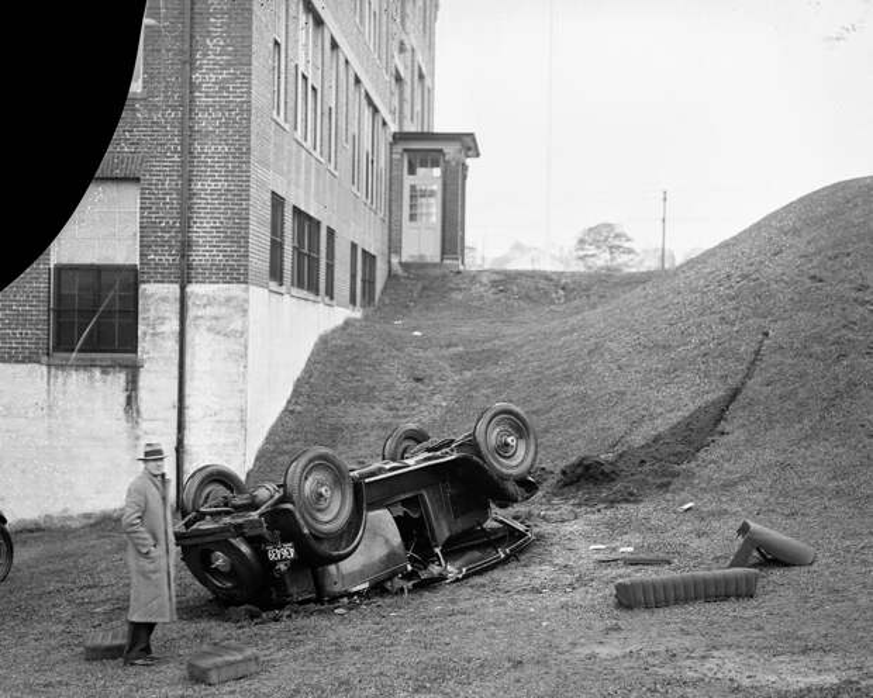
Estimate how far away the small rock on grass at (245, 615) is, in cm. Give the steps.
Opposite edges: (225, 613), (262, 613)
Physical span ≈ 38.1 cm
Span in the image = 262 - 225 = 37 px
Focal length ≈ 1070 px
Depth = focal length × physical span / span in the image = 1070 × 38.1 / 37 = 1101.8 cm
